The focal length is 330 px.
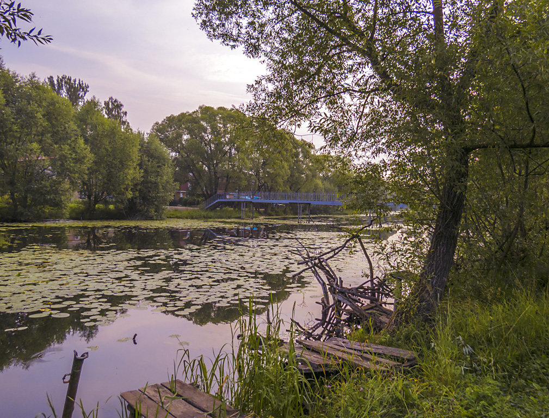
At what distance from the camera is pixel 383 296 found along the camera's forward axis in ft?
20.1

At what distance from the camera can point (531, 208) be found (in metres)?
3.88

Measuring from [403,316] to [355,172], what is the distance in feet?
6.95

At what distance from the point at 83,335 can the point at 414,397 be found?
460 centimetres

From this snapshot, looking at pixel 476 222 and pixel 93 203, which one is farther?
pixel 93 203

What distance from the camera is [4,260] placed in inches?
362

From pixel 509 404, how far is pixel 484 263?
121 inches

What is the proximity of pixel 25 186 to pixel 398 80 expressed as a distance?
2459 centimetres

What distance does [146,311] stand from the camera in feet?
19.3

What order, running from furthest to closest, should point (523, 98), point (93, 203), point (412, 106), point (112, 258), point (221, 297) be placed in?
point (93, 203)
point (112, 258)
point (221, 297)
point (412, 106)
point (523, 98)

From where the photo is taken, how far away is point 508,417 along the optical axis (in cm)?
210

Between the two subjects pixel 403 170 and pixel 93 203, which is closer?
pixel 403 170

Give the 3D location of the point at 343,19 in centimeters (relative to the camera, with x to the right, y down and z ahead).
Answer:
(103, -283, 493)

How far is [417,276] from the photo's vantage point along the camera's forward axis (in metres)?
4.49

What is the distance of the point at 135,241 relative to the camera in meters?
14.7

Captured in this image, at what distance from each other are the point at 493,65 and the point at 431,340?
2.91 metres

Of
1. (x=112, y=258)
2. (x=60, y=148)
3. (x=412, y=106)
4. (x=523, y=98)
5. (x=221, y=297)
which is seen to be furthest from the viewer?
(x=60, y=148)

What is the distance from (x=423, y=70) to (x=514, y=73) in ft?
2.67

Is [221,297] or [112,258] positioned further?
[112,258]

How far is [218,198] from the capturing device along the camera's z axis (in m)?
37.0

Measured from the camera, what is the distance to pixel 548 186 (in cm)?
412

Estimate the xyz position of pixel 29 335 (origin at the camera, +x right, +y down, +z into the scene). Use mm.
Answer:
(-3518, 1814, 4730)

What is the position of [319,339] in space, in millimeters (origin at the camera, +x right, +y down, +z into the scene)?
(610, 1780, 4508)
